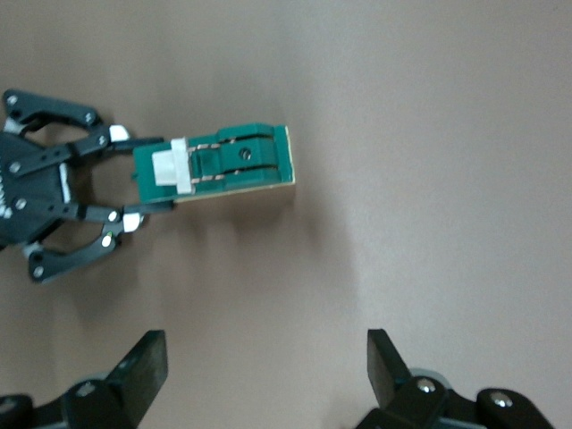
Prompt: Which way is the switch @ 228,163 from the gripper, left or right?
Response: left

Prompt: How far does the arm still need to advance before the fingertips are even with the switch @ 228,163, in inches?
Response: 3.5

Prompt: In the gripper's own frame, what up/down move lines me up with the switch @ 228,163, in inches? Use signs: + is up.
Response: 3.4

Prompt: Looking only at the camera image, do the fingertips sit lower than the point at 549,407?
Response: no

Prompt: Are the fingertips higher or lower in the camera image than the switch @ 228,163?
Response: lower

